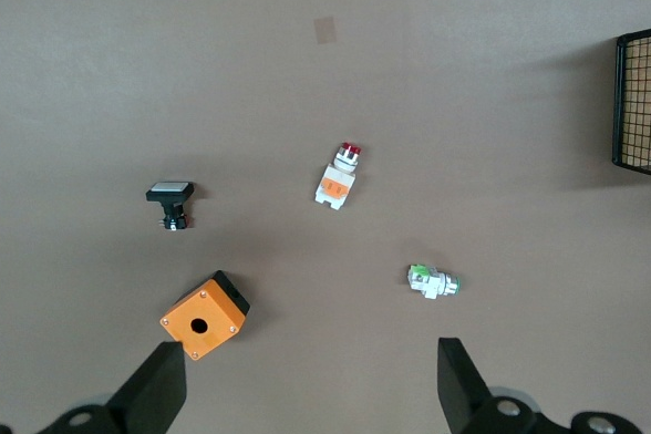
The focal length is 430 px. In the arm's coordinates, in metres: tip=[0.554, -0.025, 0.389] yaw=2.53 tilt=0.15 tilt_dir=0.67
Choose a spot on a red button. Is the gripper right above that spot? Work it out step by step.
Red button: pixel (338, 178)
Spot straight below the gripper: (345, 168)
Error right in the picture ≈ -0.009 m
Error up in the picture ≈ -0.012 m
Picture right, in the arm's axes = (cos(yaw), sin(yaw)) = (cos(2.53), sin(2.53)) = (-0.819, 0.574)
Picture up, in the arm's axes = (-sin(yaw), cos(yaw)) = (-0.574, -0.819)
Move = error right × picture right + error up × picture up = -0.009 × (-0.819, 0.574) + (-0.012) × (-0.574, -0.819) = (0.014, 0.005) m
New position = tip + move = (0.554, -0.025) + (0.014, 0.005) = (0.568, -0.020) m
Length of the move = √(0.014² + 0.005²) = 0.015 m
Lined up (within 0.02 m)? 0.015 < 0.02, so yes
